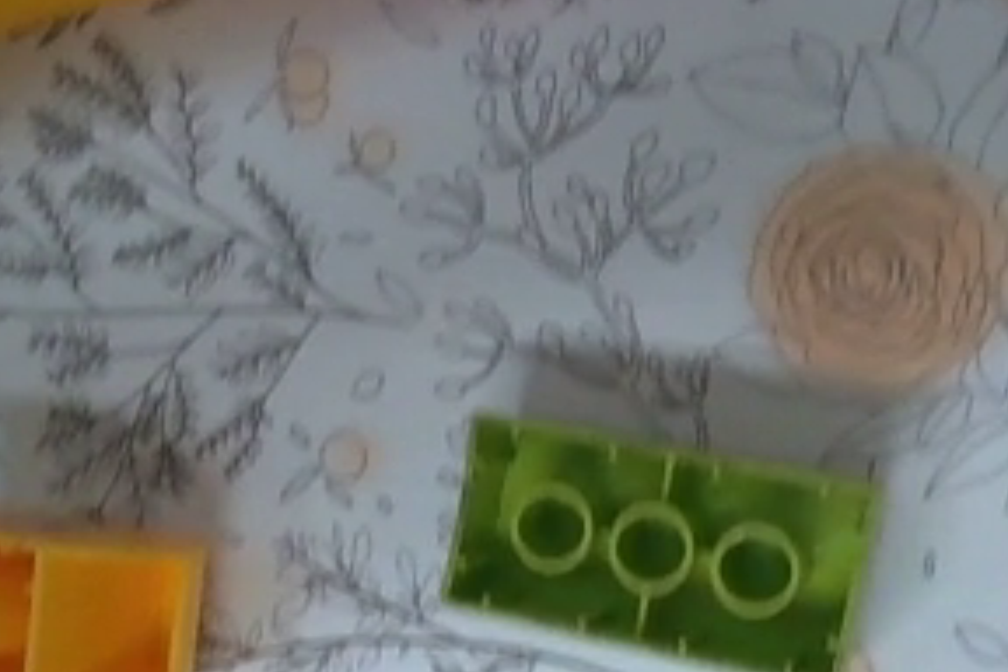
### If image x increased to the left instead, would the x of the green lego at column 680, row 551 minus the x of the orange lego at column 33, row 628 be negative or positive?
negative

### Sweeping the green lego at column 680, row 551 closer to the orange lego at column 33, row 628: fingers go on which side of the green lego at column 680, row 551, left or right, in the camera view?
right

